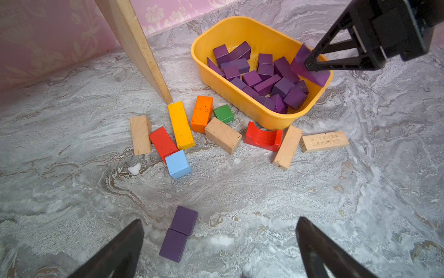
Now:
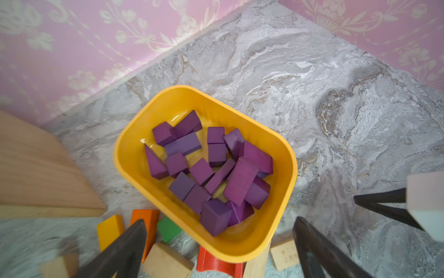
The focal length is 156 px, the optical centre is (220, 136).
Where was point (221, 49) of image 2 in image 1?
[268, 9]
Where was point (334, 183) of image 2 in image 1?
[357, 108]
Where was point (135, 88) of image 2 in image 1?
[194, 27]
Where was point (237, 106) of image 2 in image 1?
hidden
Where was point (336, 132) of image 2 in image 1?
[363, 76]
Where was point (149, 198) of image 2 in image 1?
[219, 76]
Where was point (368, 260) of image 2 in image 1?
[380, 159]
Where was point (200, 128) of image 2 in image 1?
[249, 57]
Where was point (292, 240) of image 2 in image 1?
[320, 134]
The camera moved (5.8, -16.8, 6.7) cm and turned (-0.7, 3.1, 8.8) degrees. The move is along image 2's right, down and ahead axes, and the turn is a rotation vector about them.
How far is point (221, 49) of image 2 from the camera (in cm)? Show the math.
Match in image 1: (268, 9)
Lens distortion: small, but non-square pixels can throw off triangulation
Depth by eye ~ 39.6 cm
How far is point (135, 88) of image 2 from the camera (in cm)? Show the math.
Match in image 1: (194, 27)
Lens distortion: small, but non-square pixels can throw off triangulation
Depth by eye ~ 35.7 cm
